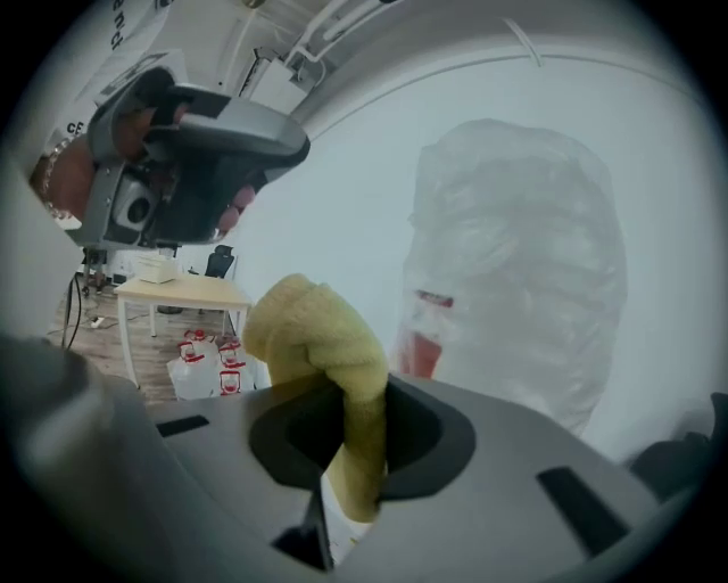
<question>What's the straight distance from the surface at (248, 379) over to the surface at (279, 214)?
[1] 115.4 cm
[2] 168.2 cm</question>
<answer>1</answer>
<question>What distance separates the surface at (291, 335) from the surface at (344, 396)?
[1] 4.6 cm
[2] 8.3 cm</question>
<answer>1</answer>
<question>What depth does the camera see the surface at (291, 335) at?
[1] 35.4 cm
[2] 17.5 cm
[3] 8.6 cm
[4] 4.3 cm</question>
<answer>3</answer>
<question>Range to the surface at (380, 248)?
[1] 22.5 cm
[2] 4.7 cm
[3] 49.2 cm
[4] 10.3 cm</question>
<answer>3</answer>
